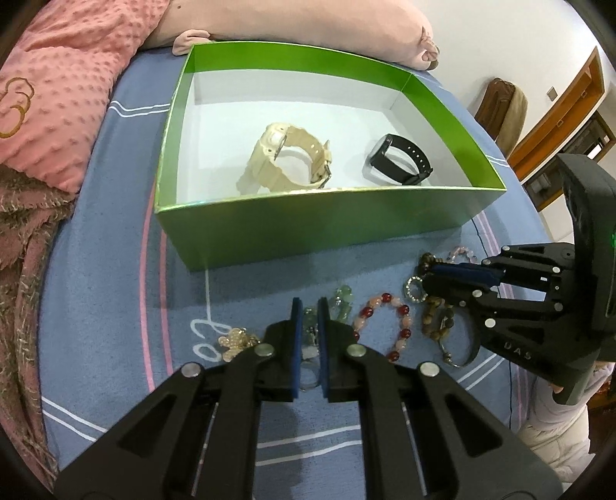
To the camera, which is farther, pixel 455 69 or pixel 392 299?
pixel 455 69

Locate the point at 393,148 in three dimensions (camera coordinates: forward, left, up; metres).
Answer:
(0.250, -0.100, 0.114)

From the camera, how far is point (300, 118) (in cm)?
23.3

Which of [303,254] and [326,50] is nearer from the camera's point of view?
[303,254]

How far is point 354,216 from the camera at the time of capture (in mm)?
131

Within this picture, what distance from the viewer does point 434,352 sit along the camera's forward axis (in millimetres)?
158

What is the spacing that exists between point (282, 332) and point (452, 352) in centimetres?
16.3

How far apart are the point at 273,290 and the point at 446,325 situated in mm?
143

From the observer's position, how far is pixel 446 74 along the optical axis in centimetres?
65.7

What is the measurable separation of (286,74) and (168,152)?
191mm

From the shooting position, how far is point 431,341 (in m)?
0.161

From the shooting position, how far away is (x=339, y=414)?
12.4 centimetres

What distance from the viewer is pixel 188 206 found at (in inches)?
3.21

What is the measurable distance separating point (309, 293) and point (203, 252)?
0.074m

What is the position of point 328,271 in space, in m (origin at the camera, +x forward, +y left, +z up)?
(0.166, -0.014, -0.018)

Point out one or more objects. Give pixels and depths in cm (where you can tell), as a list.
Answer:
- pink dotted blanket (58,96)
- pale green bead bracelet (343,298)
- blue bedspread (116,269): 12.4 cm

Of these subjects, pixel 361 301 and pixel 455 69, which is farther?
pixel 455 69

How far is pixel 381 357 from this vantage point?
71 mm
